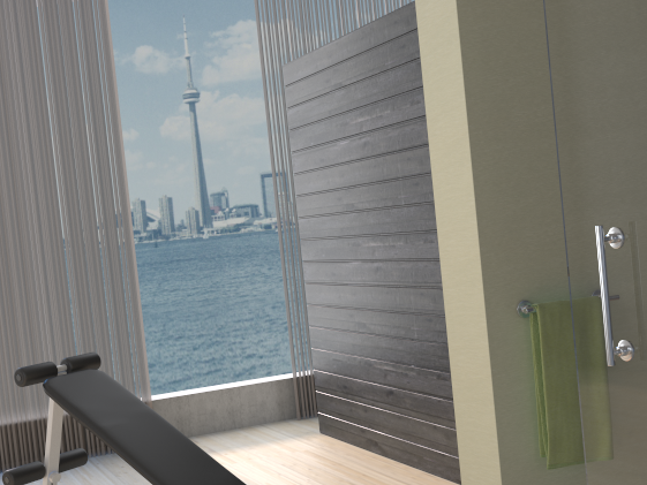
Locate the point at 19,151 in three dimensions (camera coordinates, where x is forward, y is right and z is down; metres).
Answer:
(5.75, -1.73, -0.52)

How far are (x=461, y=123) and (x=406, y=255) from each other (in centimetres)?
218

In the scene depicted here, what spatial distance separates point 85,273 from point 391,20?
238 cm

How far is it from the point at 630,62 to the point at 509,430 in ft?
3.33

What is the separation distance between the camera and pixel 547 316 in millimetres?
2634

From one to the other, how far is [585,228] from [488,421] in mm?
641

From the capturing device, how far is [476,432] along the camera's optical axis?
2.72 m

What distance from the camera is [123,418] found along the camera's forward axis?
417cm

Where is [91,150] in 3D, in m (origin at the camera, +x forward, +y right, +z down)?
(5.89, -1.35, -0.54)

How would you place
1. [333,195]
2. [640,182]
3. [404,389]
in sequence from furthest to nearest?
[333,195]
[404,389]
[640,182]

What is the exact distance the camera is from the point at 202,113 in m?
35.5

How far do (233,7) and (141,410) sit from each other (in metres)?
32.4

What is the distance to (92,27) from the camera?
5929 mm

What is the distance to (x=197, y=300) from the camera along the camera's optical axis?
35764mm

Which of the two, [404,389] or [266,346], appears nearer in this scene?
[404,389]

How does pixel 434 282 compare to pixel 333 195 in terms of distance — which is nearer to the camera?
pixel 434 282

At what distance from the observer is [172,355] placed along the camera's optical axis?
35913 millimetres

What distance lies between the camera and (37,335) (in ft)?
18.8

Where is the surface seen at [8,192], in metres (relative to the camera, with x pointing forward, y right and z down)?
(5.71, -1.78, -0.28)

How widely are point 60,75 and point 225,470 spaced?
280 centimetres

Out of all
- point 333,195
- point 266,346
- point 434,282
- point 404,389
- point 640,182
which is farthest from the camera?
point 266,346

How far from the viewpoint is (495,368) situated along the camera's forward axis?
2.64m

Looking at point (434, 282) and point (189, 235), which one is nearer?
point (434, 282)
